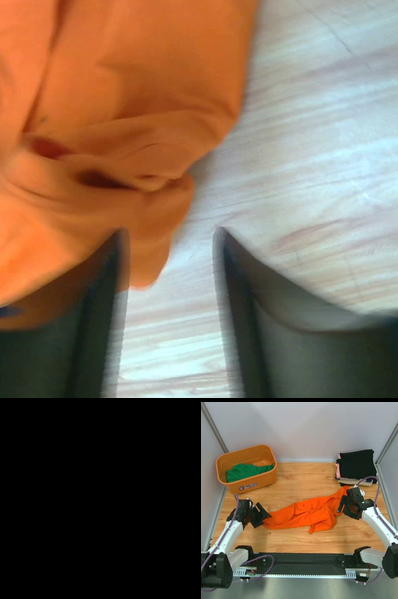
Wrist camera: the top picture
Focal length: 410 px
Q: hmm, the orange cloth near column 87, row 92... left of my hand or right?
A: Left
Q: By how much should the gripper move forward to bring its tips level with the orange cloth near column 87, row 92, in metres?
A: 0.123 metres
